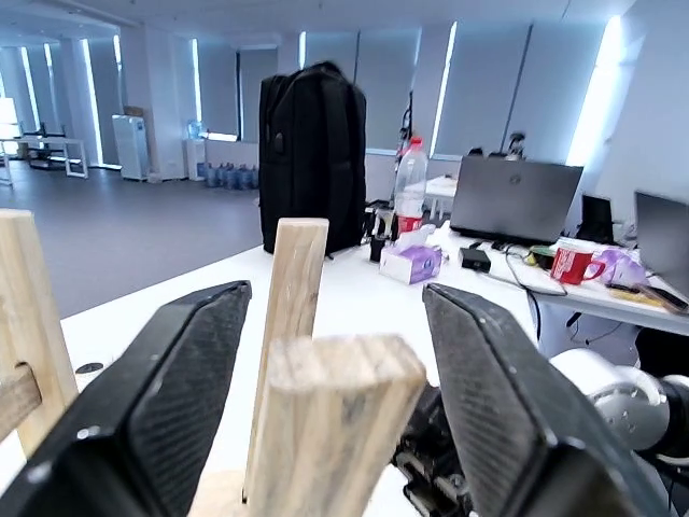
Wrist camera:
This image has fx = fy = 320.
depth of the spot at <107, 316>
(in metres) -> 0.518 m
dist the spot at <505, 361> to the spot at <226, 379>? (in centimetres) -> 6.5 cm
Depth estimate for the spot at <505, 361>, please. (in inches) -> 2.3 in
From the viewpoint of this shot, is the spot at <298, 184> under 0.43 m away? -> no
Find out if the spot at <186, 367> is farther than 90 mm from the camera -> no
